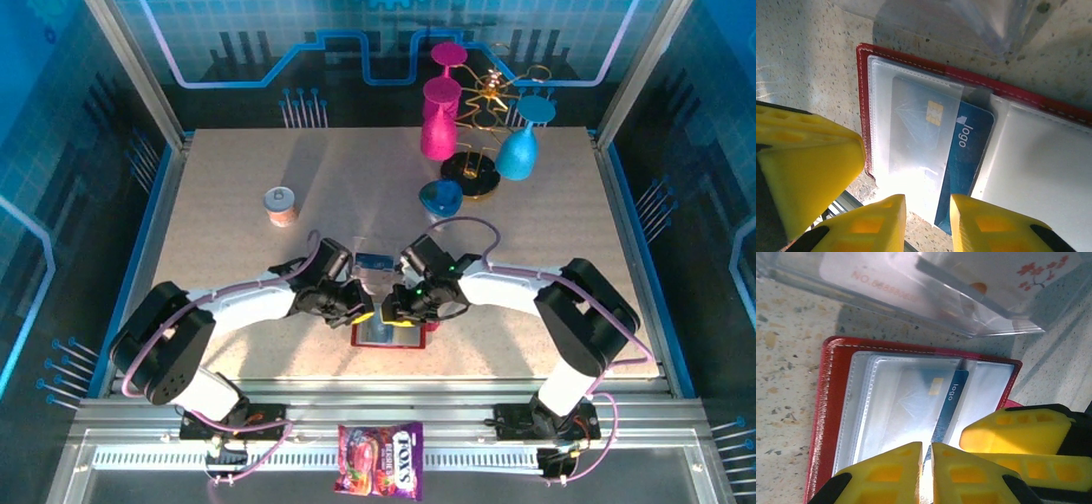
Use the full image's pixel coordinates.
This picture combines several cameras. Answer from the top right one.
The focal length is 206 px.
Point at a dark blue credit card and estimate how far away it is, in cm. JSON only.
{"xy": [968, 152], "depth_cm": 9.3}
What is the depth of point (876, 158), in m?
0.141
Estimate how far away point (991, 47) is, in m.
0.079
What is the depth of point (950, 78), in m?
0.090
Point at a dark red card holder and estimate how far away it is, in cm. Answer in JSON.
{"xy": [863, 105], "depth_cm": 13.5}
